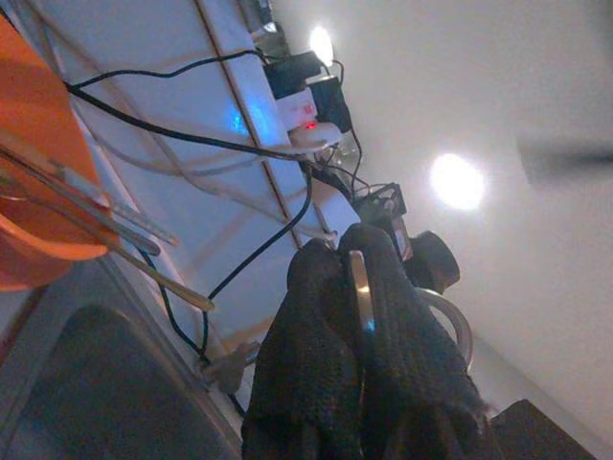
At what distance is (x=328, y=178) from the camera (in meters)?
0.499

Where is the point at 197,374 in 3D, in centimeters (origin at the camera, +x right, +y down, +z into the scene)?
(-13.8, 18.1, 50.0)

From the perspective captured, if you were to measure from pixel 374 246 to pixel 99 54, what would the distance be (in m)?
0.403

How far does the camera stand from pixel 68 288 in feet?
0.964

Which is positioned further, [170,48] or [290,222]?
[290,222]

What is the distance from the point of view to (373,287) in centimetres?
7.1

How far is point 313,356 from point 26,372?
23.3cm

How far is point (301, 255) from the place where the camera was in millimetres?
92

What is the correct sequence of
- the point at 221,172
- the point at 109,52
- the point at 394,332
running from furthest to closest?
the point at 221,172
the point at 109,52
the point at 394,332

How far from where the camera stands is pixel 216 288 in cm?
51.7

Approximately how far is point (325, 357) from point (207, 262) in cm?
46.5

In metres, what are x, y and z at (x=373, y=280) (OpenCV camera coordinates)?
(0.013, 0.009, 0.073)

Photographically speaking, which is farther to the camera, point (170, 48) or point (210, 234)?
point (210, 234)

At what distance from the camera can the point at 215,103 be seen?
0.425 metres

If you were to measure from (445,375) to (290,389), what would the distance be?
2.3 cm

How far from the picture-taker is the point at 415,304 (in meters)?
0.068

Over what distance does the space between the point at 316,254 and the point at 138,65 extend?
0.387 metres

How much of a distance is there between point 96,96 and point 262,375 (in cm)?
41.9

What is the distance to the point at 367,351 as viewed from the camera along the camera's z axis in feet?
0.206

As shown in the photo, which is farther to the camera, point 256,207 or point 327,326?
point 256,207

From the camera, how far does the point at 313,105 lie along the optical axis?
0.492 m

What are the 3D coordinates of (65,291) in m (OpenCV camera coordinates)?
(-0.179, 0.043, 0.288)

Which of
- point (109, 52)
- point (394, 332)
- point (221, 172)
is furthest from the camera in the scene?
point (221, 172)
